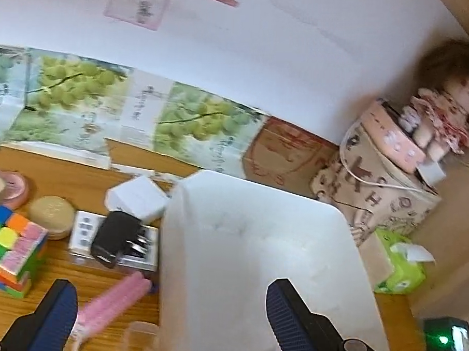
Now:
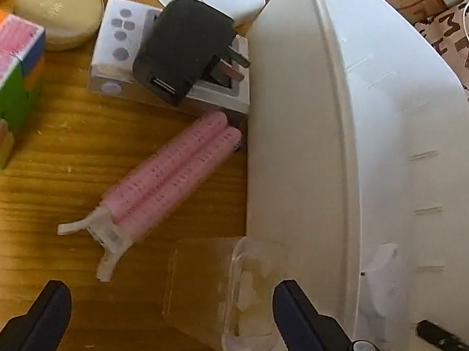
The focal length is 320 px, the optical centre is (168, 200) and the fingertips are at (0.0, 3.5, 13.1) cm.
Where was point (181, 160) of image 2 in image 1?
[115, 296]
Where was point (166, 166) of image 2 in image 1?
[107, 299]
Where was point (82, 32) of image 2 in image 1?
[64, 230]
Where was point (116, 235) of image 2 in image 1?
[81, 331]
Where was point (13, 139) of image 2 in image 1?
[31, 283]
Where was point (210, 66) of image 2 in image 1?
[129, 247]
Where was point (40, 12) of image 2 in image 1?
[42, 217]
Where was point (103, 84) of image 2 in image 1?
[76, 259]
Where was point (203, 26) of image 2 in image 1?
[124, 227]
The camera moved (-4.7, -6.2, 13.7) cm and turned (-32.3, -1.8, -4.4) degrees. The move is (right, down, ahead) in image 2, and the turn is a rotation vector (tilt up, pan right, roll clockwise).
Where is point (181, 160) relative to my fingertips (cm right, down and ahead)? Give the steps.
In image 1: (115, 296)
Lens distortion: too large to triangulate
Depth ≈ 15.5 cm
Right of the camera = (x − centre x) × depth / focal length = (181 − 168) × 15.5 / 320 = 0.6 cm
Down from the camera = (y − centre y) × depth / focal length = (160 − 200) × 15.5 / 320 = -1.9 cm
From the fingertips = (right, down, depth) − fingertips = (0.6, -1.9, 15.5) − (0.0, 3.5, 13.1) = (0.6, -5.4, 2.4) cm
Between the fingers? no
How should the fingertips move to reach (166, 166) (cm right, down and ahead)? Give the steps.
In image 1: (107, 299)
Lens distortion: too large to triangulate
Depth ≈ 15.0 cm
Right of the camera = (x − centre x) × depth / focal length = (166 − 168) × 15.0 / 320 = -0.1 cm
Down from the camera = (y − centre y) × depth / focal length = (166 − 200) × 15.0 / 320 = -1.6 cm
From the fingertips = (right, down, depth) − fingertips = (-0.1, -1.6, 15.0) − (0.0, 3.5, 13.1) = (-0.1, -5.1, 1.9) cm
Between the fingers? no
